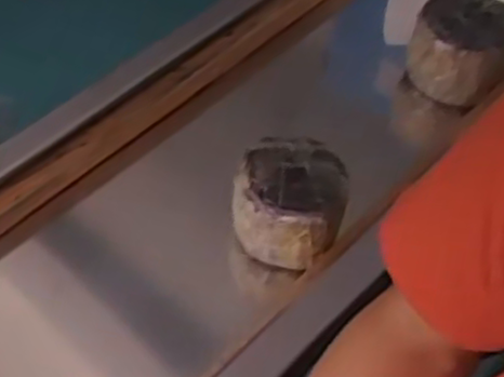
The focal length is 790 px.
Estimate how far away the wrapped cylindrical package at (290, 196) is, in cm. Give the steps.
Edge pixels: (291, 138), (291, 270)
Physical size ~ 10.8 cm
Size in pixels = 270 - 138 = 132 px
Depth = focal length * physical size / size in pixels = 790 * 10.8 / 132 = 64.6 cm
